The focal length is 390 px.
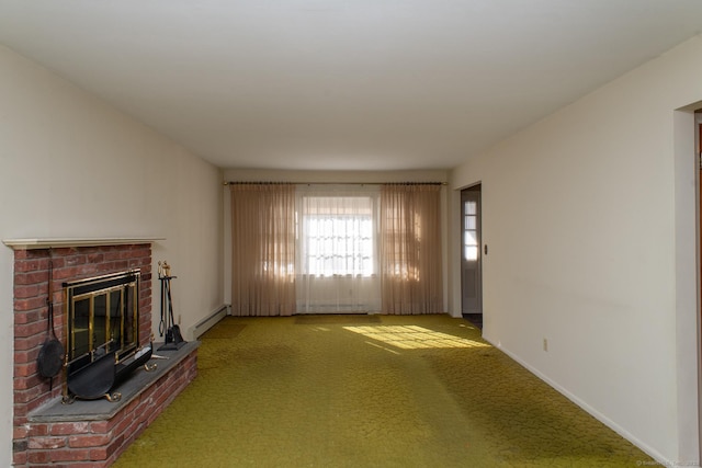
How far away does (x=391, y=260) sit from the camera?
6609mm

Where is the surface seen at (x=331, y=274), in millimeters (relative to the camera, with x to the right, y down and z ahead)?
(-328, 694, 6680)

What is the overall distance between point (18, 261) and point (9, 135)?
0.73 meters

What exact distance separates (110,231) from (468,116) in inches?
129

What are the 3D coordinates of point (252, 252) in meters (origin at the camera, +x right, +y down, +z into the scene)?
(-1.63, 0.31, 6.48)

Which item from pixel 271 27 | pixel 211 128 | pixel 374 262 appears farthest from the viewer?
pixel 374 262

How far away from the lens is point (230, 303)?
659 cm

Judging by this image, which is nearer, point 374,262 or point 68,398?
point 68,398

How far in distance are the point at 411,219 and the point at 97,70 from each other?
4.95 meters

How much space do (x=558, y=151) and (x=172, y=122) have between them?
355cm

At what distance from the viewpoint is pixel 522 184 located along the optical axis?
408 cm

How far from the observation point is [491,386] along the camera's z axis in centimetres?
358

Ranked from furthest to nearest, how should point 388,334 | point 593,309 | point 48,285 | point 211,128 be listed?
point 388,334 → point 211,128 → point 593,309 → point 48,285

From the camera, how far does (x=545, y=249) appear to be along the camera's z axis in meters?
3.65

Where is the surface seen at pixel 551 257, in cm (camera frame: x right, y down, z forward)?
(182, 21, 356)

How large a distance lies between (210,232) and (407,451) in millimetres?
4463

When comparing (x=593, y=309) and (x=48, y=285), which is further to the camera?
(x=593, y=309)

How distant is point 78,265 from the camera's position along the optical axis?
2.73m

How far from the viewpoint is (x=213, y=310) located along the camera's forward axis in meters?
6.00

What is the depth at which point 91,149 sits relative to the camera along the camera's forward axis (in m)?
3.01

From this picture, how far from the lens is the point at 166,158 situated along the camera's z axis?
170 inches

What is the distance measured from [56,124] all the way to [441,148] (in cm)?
388

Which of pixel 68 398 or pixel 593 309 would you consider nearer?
pixel 68 398
